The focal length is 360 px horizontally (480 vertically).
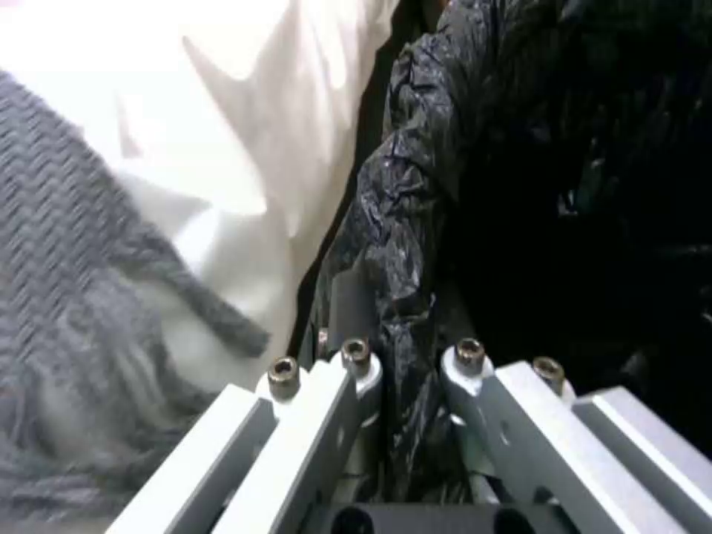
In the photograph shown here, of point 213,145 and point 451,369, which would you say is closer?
point 451,369

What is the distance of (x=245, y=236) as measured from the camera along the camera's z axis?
9.14 inches

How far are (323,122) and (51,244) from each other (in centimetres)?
24.5

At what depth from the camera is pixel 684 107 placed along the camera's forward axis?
6.20 inches

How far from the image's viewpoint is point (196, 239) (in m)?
0.204

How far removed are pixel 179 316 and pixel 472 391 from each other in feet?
0.508

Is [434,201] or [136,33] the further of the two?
[136,33]

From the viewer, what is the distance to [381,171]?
0.120m

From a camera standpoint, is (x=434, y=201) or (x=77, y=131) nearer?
(x=434, y=201)

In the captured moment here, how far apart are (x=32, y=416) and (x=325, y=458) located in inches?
5.15

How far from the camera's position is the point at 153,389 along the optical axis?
168 mm

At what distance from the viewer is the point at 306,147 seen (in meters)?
0.327

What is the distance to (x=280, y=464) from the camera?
0.066 m

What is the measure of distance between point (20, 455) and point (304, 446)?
13.0 centimetres

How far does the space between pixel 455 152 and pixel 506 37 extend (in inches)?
1.65

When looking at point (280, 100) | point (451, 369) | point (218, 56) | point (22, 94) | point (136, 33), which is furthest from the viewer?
point (280, 100)

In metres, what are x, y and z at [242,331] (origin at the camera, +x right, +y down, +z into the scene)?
(-0.067, 0.030, 0.213)

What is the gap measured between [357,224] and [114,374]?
0.398 feet

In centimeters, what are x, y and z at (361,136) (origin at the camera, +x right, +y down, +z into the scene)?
(0.9, -14.9, 56.4)

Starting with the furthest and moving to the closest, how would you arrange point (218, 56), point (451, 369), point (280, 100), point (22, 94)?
point (280, 100) > point (218, 56) > point (22, 94) > point (451, 369)

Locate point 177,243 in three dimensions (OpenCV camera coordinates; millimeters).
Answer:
(-97, -8, 195)

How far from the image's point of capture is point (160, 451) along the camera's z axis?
167 millimetres

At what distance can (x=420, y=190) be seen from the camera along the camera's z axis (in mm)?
114
